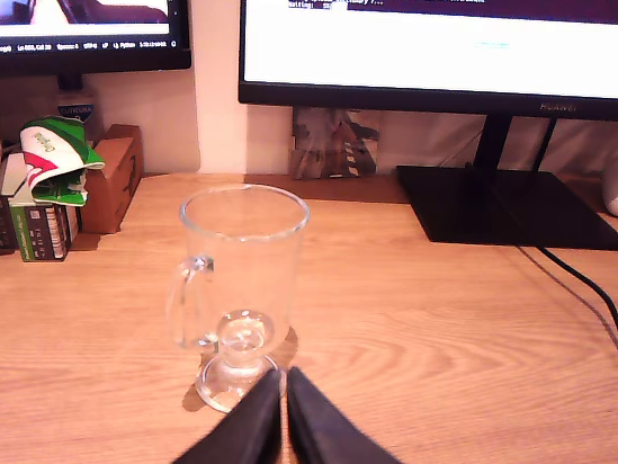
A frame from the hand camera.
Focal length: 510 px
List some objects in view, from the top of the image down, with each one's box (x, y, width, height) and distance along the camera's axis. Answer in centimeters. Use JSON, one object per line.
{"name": "green black box", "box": [8, 182, 71, 79], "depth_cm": 39.6}
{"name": "clear glass mug", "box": [168, 185, 142, 227], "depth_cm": 23.9}

